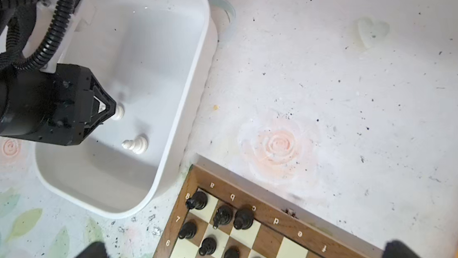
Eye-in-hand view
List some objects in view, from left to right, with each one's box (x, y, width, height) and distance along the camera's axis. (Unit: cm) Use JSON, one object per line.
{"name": "white chess piece", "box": [122, 135, 26, 19], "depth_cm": 34.0}
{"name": "black chess piece", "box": [178, 221, 19, 18], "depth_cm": 29.9}
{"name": "black chess piece", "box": [186, 190, 22, 20], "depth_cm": 30.1}
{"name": "black chess piece", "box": [198, 237, 19, 19], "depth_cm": 29.0}
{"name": "black chess piece", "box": [213, 205, 20, 23], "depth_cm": 29.1}
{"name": "black chess piece", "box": [233, 207, 21, 23], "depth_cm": 28.6}

